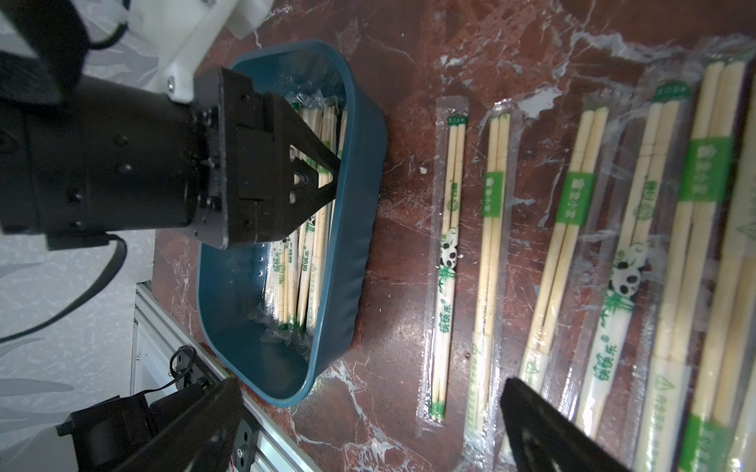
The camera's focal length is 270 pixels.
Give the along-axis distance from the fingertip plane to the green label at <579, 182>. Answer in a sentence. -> Projected onto the approach axis, the distance from the fingertips to the green label at <579, 182> comes to 3.1 in.
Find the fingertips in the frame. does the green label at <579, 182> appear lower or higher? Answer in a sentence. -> The green label at <579, 182> is higher in the frame.
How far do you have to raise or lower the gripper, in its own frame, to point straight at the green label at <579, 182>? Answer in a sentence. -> The gripper's vertical error to the green label at <579, 182>, expressed in its own frame, is 1.9 in up.
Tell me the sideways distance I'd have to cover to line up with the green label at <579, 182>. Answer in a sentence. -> In the left-right direction, the green label at <579, 182> is displaced from the claw by 4.4 in to the right.
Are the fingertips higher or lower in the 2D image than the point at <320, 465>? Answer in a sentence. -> In the 2D image, the fingertips appear higher than the point at <320, 465>.
